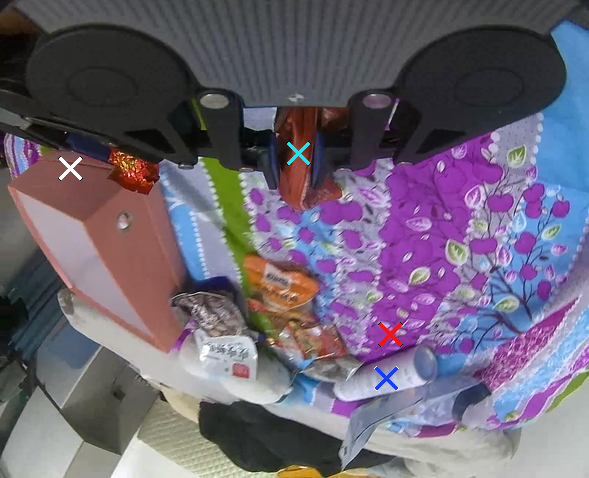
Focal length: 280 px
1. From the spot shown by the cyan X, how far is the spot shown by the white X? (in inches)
Around 14.5 inches.
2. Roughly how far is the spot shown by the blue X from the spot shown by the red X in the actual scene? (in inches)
Estimated: 3.0 inches.
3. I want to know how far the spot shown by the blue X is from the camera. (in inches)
Approximately 14.0 inches.
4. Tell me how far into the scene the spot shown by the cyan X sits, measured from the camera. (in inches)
About 4.6 inches from the camera.
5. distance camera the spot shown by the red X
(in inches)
About 13.6 inches from the camera.
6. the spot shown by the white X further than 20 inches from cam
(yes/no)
no
